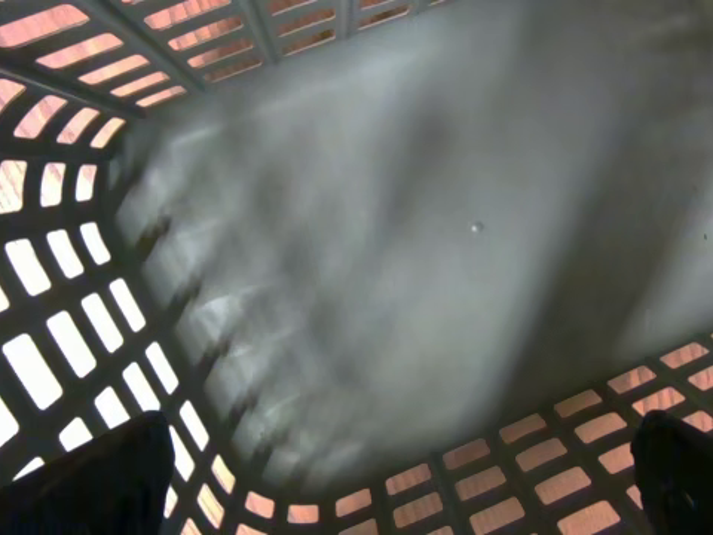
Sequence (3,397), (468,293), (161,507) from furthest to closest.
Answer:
(468,293), (3,397), (161,507)

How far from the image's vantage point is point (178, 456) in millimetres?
234

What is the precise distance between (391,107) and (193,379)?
0.180m

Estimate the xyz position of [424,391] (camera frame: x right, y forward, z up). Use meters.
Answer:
(0.041, 0.288, -0.075)

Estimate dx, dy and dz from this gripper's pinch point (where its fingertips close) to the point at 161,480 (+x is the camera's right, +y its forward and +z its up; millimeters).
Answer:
(-45, 2, -8)

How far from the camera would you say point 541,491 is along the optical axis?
234mm

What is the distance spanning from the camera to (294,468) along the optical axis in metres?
0.291

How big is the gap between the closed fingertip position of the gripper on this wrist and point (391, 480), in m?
0.208

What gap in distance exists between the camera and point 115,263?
24.0cm

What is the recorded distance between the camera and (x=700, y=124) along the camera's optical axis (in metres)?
0.267

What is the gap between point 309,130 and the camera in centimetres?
25.2

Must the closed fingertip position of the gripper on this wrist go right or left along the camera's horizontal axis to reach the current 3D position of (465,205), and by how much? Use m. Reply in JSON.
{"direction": "right", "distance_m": 0.054}

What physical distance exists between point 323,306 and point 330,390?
0.051 m

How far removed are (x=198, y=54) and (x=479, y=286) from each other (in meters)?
0.183

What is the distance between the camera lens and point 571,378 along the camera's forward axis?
0.955 ft

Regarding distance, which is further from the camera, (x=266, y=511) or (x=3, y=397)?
(x=266, y=511)

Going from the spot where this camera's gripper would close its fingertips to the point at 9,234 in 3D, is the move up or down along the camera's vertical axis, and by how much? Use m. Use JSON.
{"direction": "up", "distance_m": 0.046}

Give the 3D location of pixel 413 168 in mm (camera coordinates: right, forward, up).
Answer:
(31, 260, 54)

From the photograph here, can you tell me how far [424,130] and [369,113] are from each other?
0.100ft

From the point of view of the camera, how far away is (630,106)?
0.860 feet

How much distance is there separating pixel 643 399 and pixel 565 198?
0.408ft

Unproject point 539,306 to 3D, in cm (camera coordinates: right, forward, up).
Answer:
(11.1, 28.2, -2.4)

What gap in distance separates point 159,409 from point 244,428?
0.064 m

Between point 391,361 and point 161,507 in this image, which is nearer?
point 161,507

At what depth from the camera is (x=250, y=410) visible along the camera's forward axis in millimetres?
282

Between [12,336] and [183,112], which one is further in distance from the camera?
[183,112]

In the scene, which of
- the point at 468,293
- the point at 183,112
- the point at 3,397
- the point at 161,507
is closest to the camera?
the point at 161,507
